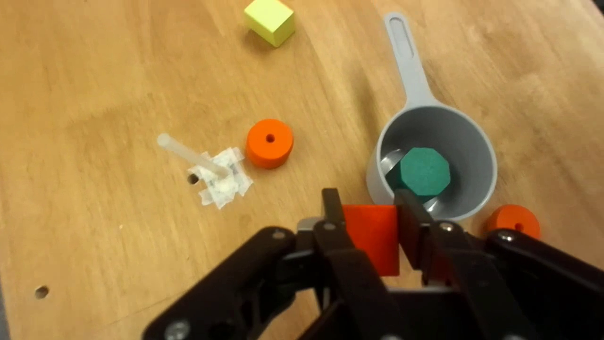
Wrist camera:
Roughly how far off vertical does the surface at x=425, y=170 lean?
86°
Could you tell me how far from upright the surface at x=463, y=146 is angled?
9°
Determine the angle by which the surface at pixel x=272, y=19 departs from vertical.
87°
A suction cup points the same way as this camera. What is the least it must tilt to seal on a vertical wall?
72°
